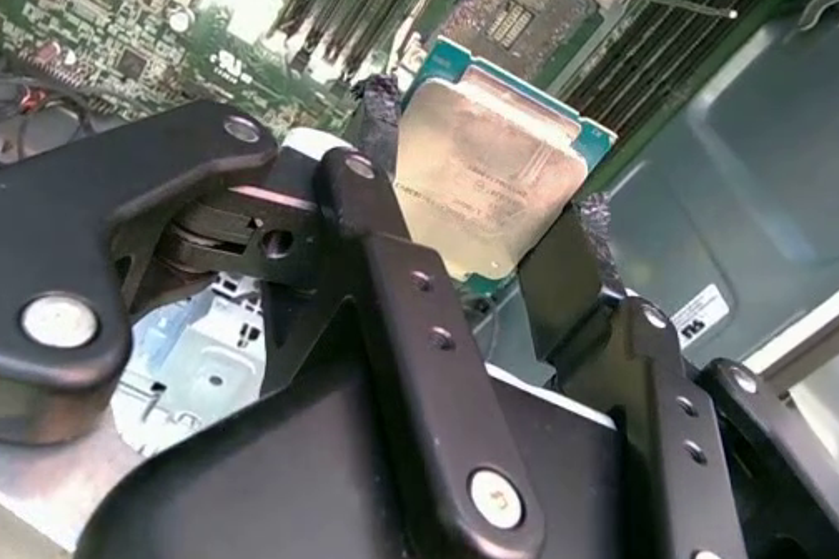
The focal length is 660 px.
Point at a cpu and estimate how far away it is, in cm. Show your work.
Location: (490, 173)
Edge pixels: (398, 126), (555, 217)
Apparent span = sqrt((555 - 398)**2 + (217 - 126)**2) = 181 px
Real span ~ 4.1 cm
Depth = focal length * real span / apparent span = 660 * 4.1 / 181 = 15.0 cm
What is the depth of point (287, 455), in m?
0.063
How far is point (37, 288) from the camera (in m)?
0.062
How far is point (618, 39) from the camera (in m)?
0.291
